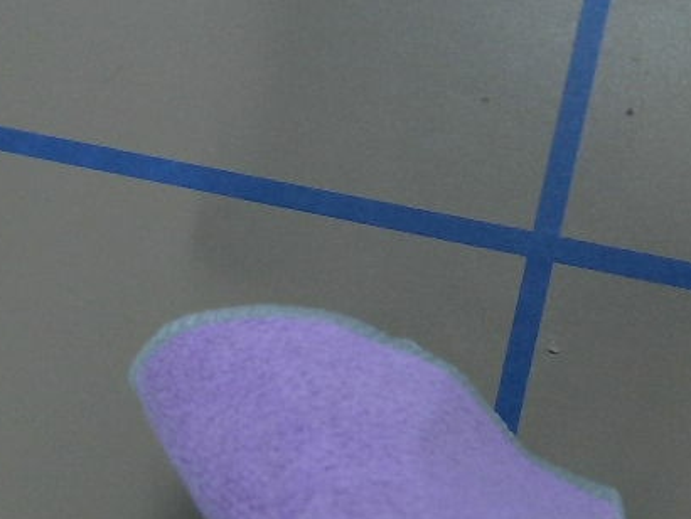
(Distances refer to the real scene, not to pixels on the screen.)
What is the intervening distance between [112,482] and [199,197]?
0.117 m

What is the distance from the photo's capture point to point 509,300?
292 millimetres

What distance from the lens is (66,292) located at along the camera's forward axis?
31.2 centimetres

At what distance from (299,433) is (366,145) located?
0.131m

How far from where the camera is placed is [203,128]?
31.1 cm

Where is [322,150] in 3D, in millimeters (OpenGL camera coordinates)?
(-9, 42, -305)

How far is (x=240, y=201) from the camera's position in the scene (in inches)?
12.09

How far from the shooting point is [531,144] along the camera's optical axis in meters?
0.296

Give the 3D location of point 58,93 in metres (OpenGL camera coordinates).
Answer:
(-0.116, 0.067, -0.319)

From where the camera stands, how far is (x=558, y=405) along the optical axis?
287 mm

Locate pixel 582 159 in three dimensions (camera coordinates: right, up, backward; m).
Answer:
(0.089, 0.038, -0.294)

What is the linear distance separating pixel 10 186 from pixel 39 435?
0.101 m

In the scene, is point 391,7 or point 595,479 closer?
point 595,479

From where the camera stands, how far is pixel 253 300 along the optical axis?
303 mm

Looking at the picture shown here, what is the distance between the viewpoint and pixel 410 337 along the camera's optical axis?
29.5 centimetres

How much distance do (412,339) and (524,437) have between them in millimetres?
55

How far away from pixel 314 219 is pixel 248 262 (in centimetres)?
3.1

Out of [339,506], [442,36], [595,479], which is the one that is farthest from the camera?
[442,36]

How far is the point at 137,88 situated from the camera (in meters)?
0.316

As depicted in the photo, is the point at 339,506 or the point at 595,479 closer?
the point at 339,506

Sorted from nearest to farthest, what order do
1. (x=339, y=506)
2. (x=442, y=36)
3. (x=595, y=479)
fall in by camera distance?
(x=339, y=506)
(x=595, y=479)
(x=442, y=36)
